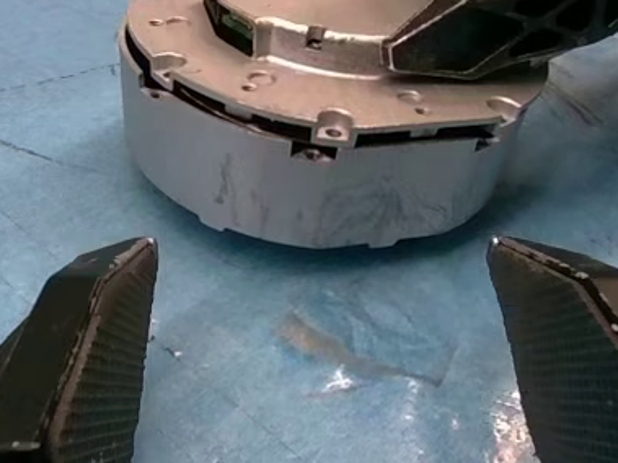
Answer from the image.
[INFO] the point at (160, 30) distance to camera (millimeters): 135
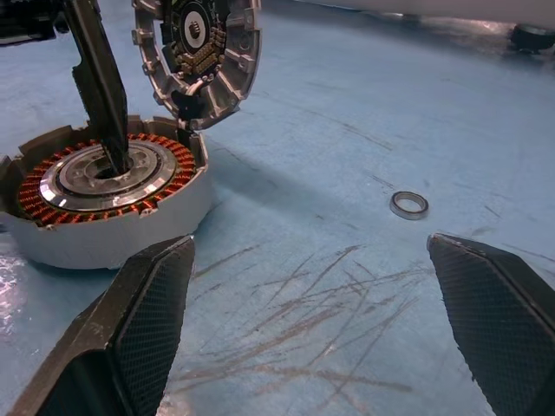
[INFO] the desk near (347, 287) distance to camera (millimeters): 152
